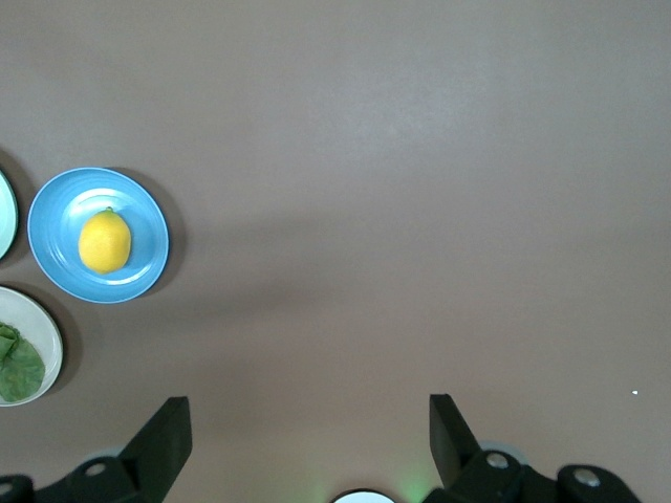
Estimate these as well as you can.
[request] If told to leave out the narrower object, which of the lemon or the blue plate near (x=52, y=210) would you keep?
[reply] the blue plate
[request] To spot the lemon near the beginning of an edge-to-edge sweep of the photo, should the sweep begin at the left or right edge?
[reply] left
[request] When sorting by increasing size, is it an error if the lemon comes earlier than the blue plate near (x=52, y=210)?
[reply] no
